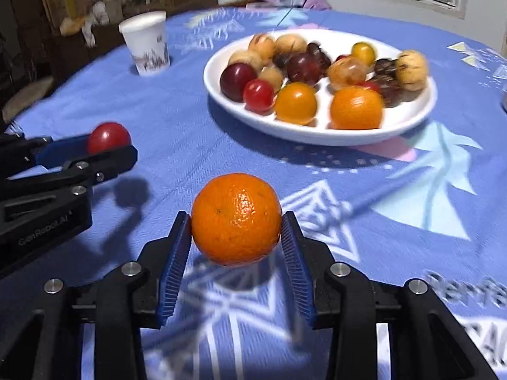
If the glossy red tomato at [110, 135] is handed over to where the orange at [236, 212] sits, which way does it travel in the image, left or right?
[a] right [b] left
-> [a] right
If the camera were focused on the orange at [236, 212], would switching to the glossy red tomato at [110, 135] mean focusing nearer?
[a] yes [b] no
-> [b] no
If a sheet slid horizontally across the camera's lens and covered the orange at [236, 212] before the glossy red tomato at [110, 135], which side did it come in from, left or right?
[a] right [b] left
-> [a] right
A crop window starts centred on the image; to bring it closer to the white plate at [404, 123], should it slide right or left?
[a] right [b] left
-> [a] right
